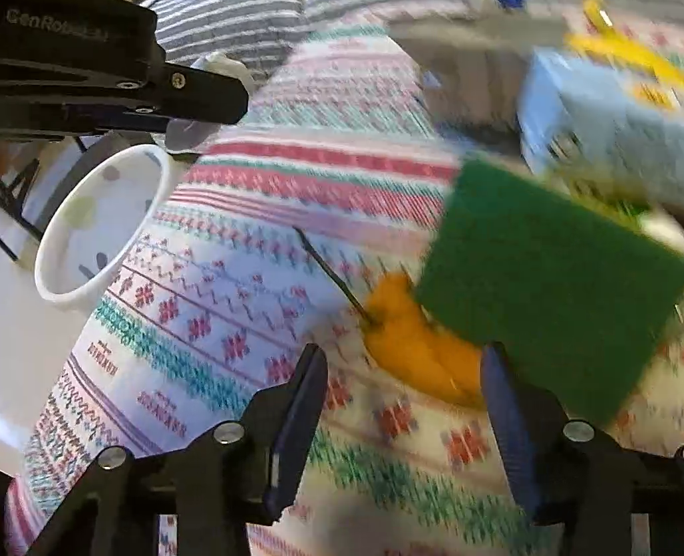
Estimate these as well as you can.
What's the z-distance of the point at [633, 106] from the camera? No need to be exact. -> About 94 mm
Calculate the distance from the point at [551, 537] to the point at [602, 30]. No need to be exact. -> About 319 mm
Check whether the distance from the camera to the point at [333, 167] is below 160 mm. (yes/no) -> No
